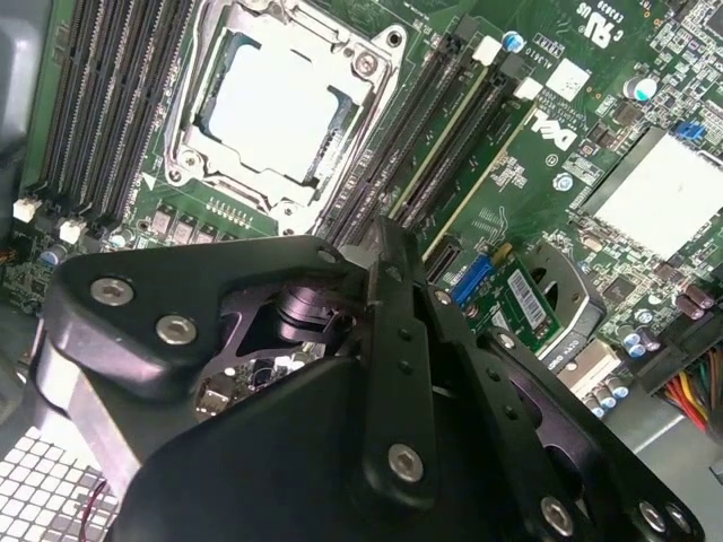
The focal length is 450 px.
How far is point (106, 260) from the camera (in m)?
0.079
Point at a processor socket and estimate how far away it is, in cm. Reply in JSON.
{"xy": [285, 93], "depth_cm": 17.4}
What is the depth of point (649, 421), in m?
0.234
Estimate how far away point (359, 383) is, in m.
0.081
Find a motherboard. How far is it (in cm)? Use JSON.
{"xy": [540, 138], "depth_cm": 18.6}
